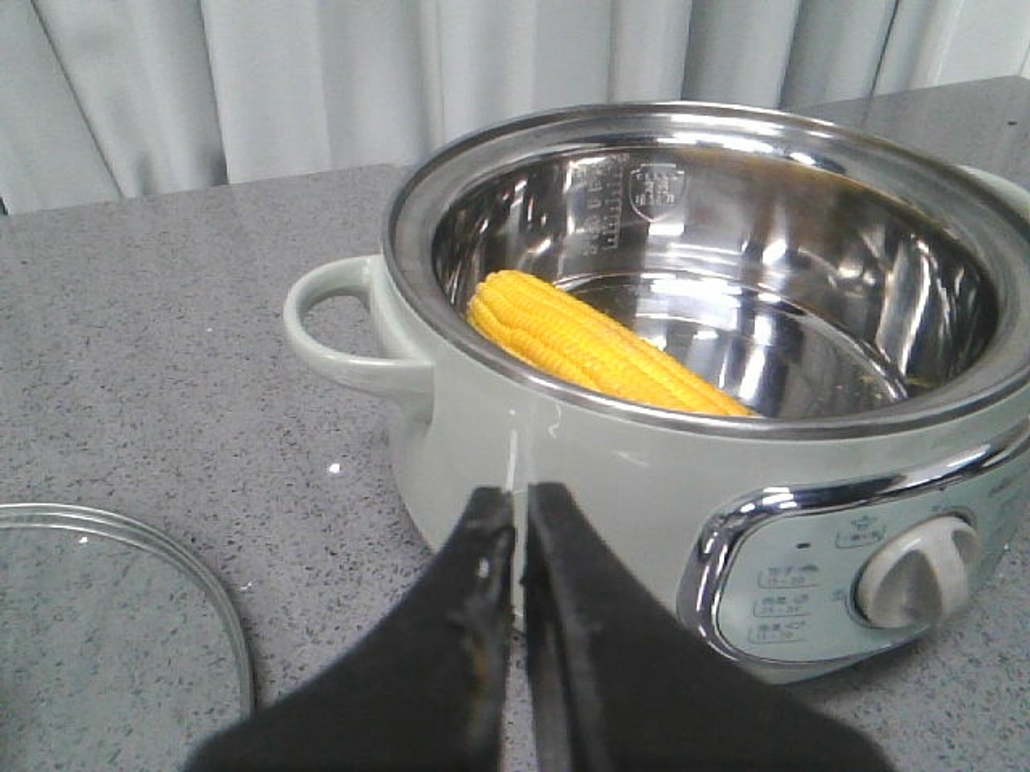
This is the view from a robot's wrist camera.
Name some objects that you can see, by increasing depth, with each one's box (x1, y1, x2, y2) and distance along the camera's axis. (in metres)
- clear glass lid: [0, 503, 253, 772]; 0.308 m
- yellow corn cob: [468, 270, 753, 415]; 0.322 m
- white slow cooker: [285, 103, 1030, 682]; 0.357 m

